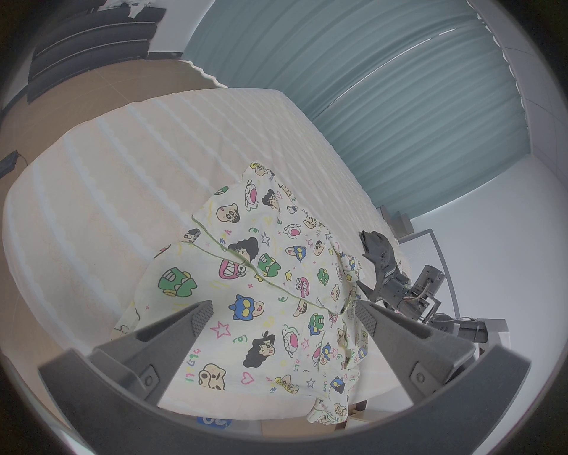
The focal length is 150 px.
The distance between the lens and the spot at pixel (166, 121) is 24.1 centimeters.
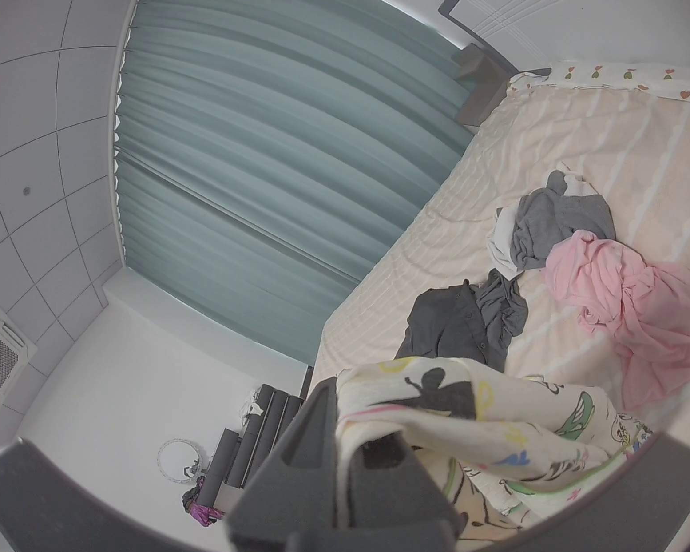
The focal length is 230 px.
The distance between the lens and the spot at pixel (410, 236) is 111.1 centimeters.
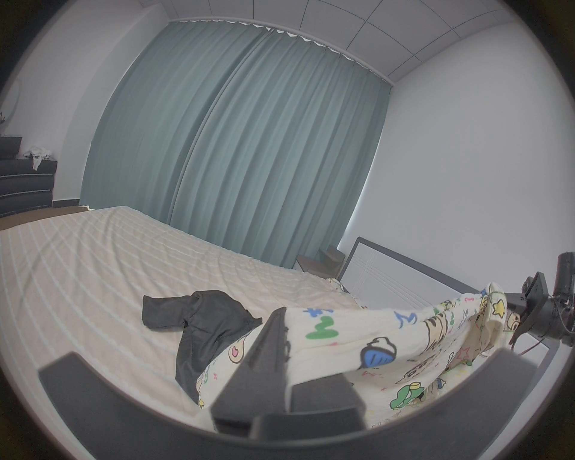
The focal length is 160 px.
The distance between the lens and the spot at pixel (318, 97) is 125.8 centimeters.
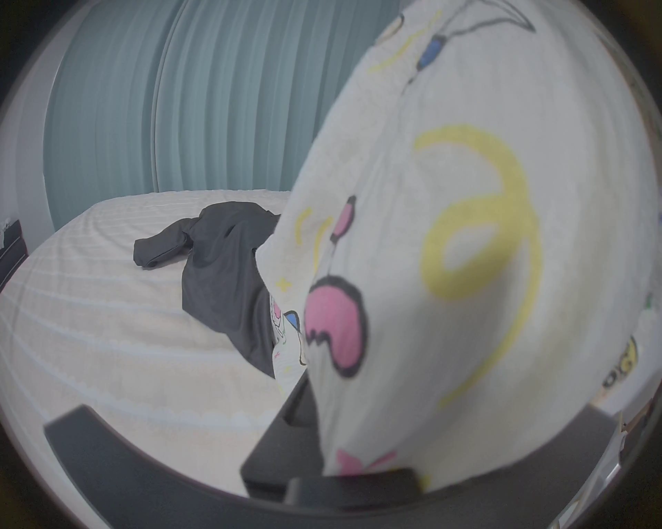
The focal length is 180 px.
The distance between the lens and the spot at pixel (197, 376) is 15.1 centimeters.
